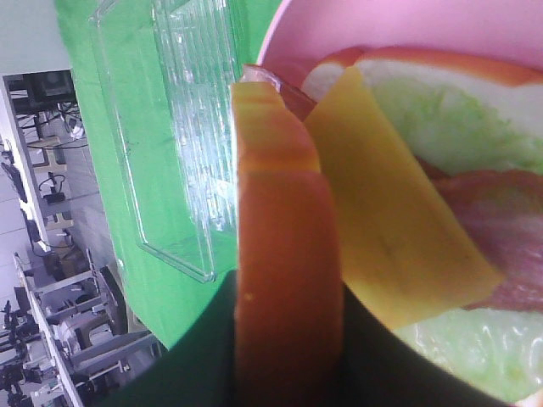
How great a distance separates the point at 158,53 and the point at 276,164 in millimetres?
295

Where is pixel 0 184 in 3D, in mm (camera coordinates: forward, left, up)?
(3639, 2300, 35)

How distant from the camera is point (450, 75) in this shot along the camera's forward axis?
131 millimetres

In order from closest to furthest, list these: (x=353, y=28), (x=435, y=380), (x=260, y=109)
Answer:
(x=435, y=380) < (x=260, y=109) < (x=353, y=28)

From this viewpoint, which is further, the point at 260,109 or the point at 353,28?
the point at 353,28

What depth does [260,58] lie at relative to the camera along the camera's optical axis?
19.0 cm

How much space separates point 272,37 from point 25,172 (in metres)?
1.525

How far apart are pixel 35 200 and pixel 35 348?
9.634 feet

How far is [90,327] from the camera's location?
11.500ft

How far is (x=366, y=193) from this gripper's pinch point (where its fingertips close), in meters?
0.055

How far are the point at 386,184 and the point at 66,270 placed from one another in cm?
445.0

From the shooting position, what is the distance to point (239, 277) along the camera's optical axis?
0.246ft

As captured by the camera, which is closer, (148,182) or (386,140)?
(386,140)

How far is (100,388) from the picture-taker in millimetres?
3753

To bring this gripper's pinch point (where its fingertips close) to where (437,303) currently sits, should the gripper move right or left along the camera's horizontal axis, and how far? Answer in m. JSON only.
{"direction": "right", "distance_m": 0.056}

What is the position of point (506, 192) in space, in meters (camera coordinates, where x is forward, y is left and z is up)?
(0.119, -0.065, -0.001)

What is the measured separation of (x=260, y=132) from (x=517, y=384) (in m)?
0.116

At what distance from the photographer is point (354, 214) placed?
0.158 meters

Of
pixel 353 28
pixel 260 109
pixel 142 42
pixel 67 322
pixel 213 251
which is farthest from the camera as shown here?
pixel 67 322

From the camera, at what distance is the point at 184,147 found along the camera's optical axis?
346 mm

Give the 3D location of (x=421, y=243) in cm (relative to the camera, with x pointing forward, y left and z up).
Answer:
(14.1, -5.0, -1.8)

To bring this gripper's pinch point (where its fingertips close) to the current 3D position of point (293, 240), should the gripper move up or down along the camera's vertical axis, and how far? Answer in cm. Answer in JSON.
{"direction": "up", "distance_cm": 2.2}

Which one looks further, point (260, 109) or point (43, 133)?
point (43, 133)

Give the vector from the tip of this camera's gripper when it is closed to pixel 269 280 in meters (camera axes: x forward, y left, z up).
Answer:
(-0.047, 0.001, 0.015)

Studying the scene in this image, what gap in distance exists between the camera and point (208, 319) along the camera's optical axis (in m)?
0.089

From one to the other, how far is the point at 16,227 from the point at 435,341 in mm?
4327

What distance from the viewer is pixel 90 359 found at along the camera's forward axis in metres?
3.041
